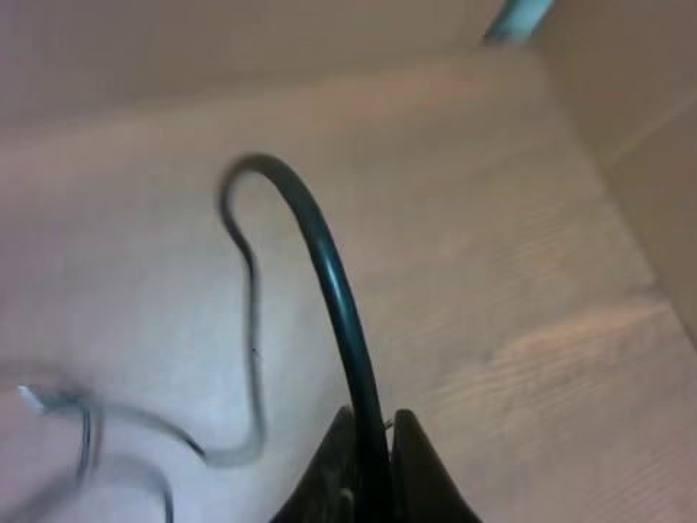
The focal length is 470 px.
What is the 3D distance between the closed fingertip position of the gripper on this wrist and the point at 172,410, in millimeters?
382

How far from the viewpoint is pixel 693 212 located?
48.5cm

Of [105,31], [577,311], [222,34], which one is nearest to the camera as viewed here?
[105,31]

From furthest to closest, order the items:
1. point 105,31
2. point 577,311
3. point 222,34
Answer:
1. point 577,311
2. point 222,34
3. point 105,31

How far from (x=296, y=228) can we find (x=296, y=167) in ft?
0.24

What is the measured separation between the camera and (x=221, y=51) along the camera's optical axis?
1.584ft

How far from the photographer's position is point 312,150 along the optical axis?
532 millimetres

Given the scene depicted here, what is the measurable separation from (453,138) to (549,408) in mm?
328

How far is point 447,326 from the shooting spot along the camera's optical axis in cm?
48.8

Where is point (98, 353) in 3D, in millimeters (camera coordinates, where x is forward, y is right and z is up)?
(433, -220, -81)

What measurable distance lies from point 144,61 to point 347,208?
23.9 cm

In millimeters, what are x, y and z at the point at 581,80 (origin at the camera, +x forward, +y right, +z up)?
(568, 294, 229)

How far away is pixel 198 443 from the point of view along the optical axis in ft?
1.38

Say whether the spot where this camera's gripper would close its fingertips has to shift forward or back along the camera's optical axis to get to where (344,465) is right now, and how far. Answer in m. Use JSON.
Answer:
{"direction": "back", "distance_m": 0.026}

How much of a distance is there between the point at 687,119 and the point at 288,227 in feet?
1.42

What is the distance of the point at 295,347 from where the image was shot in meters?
0.46

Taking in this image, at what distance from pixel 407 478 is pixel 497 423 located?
0.44 meters

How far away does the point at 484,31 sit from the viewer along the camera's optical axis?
0.61 m

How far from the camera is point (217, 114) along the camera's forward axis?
0.53m

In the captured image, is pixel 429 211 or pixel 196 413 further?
pixel 429 211

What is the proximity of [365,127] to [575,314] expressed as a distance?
32.5 cm

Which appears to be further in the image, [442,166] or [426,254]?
[442,166]

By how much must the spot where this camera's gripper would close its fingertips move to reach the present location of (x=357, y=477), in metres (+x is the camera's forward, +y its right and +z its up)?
(-0.028, -0.006, 0.004)

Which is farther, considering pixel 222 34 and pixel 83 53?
pixel 222 34

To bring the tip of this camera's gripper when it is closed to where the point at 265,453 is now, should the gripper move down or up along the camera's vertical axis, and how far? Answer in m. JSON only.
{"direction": "down", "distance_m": 0.137}

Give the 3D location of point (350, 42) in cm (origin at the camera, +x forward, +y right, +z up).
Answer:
(53.9, 0.3, 25.1)

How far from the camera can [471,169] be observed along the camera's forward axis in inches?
21.90
